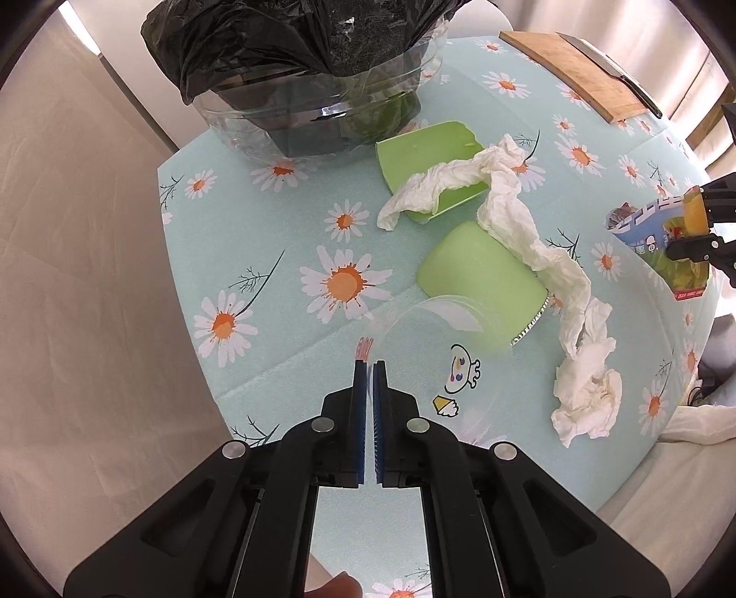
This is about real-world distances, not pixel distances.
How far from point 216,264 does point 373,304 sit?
5.58 inches

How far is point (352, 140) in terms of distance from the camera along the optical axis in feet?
0.62

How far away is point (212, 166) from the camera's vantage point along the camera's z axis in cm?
25.3

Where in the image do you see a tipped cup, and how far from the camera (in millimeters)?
(483,285), 171 millimeters

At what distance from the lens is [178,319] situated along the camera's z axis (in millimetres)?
502

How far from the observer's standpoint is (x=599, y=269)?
0.638ft

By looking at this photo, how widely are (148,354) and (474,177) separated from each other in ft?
1.67

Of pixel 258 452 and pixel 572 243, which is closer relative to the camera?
pixel 258 452

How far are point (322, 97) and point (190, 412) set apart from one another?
1.610 ft

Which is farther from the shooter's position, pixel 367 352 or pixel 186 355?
pixel 186 355

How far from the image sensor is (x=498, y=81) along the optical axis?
10.23 inches

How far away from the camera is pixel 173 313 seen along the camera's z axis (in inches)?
19.48

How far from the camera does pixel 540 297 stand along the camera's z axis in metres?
0.16

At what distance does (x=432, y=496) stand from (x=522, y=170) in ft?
0.90

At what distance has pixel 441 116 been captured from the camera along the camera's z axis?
0.24 metres

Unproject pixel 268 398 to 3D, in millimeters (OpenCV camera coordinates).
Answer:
(-73, 73, 192)

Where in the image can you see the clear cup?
(441, 363)

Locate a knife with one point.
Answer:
[639, 94]

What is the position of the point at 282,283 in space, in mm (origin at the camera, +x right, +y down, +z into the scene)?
(-66, -13, 213)

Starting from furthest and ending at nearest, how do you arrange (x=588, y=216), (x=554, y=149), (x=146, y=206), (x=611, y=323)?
(x=146, y=206)
(x=554, y=149)
(x=588, y=216)
(x=611, y=323)
